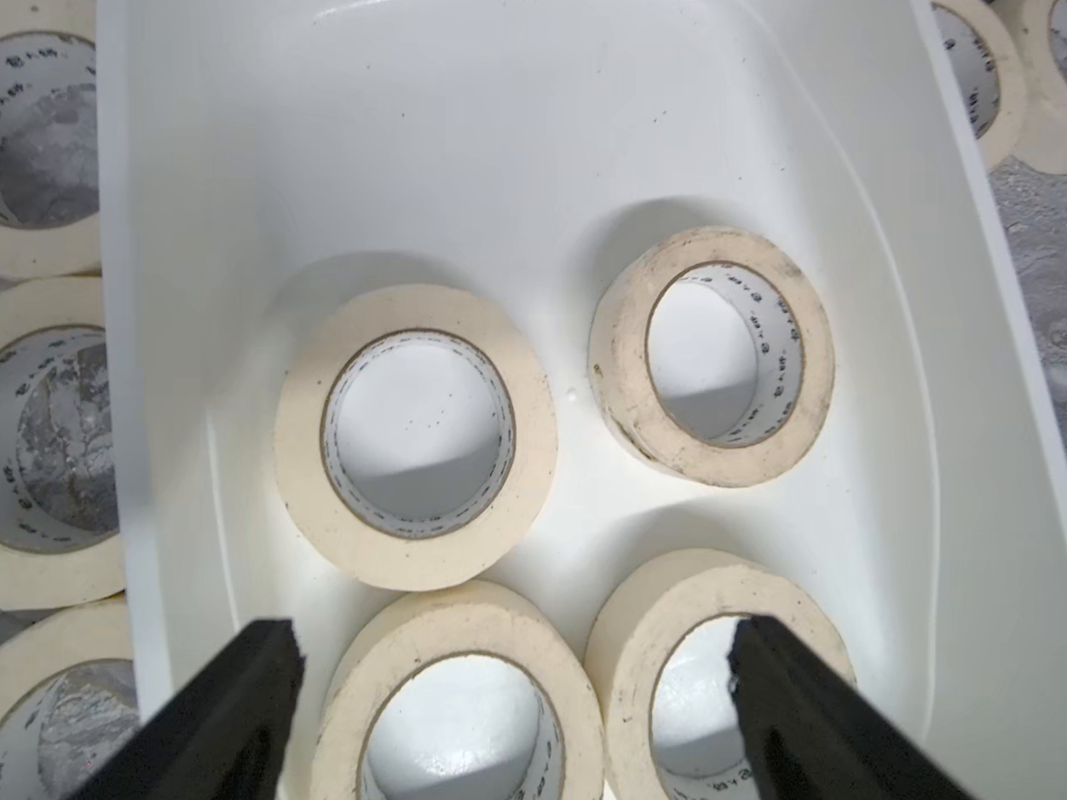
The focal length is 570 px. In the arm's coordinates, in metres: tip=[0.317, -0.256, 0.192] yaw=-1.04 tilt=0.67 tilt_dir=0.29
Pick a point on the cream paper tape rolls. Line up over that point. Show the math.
Cream paper tape rolls: at (418, 563)
Where the gripper would land: (452, 530)
Error right in the picture ≈ -0.012 m
Error up in the picture ≈ -0.011 m
Picture right, in the arm's axes = (cos(yaw), sin(yaw)) = (cos(-1.04), sin(-1.04)) = (0.506, -0.862)
Picture up, in the arm's axes = (-sin(yaw), cos(yaw)) = (0.862, 0.506)
Move = error right × picture right + error up × picture up = -0.012 × (0.506, -0.862) + (-0.011) × (0.862, 0.506) = (-0.016, 0.005) m
New position = tip + move = (0.317, -0.256) + (-0.016, 0.005) = (0.301, -0.251) m
Length of the move = √((-0.016)² + 0.005²) = 0.017 m
Lined up to begin with (within 0.02 m)? 0.017 < 0.02, so yes
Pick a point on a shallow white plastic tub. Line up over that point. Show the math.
Shallow white plastic tub: at (507, 116)
Where the gripper would land: (452, 530)
Error right in the picture ≈ 0.030 m
Error up in the picture ≈ 0.191 m
Picture right, in the arm's axes = (cos(yaw), sin(yaw)) = (cos(-1.04), sin(-1.04)) = (0.506, -0.862)
Picture up, in the arm's axes = (-sin(yaw), cos(yaw)) = (0.862, 0.506)
Move = error right × picture right + error up × picture up = 0.030 × (0.506, -0.862) + 0.191 × (0.862, 0.506) = (0.180, 0.071) m
New position = tip + move = (0.317, -0.256) + (0.180, 0.071) = (0.497, -0.185) m
Length of the move = √(0.180² + 0.071²) = 0.193 m
Lined up to begin with (within 0.02 m)? 0.193 ≥ 0.02, so no
